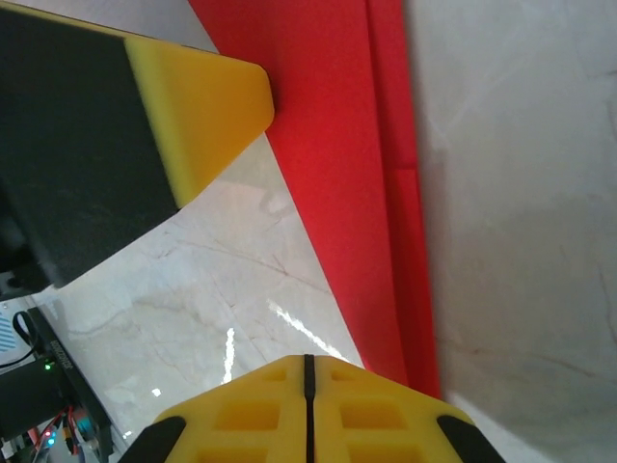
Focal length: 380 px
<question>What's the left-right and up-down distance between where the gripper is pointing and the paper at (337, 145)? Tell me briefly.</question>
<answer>It needs 7 millimeters right and 51 millimeters up.</answer>
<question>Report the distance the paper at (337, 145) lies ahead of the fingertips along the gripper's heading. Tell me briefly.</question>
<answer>That'd be 26 millimeters.</answer>
